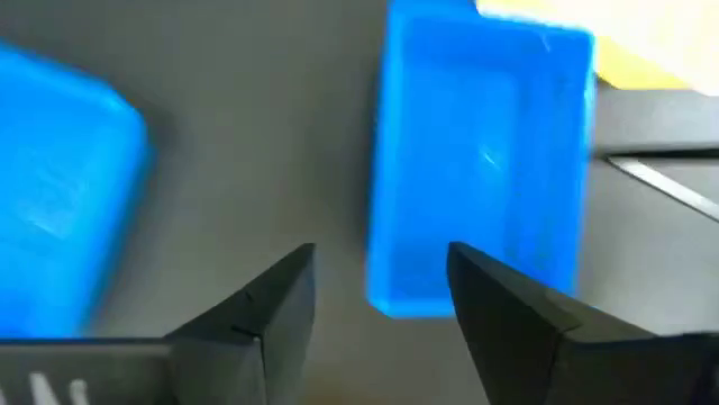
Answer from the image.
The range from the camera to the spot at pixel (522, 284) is 79 mm.
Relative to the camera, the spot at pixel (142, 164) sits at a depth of 197 mm.
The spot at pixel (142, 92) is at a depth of 193 mm.
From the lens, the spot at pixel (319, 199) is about 221 mm away.
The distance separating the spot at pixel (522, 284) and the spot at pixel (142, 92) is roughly 202 mm.
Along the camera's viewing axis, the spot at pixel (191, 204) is 205 mm out.
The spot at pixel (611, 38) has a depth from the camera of 213 mm.
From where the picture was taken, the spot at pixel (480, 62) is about 223 mm away.
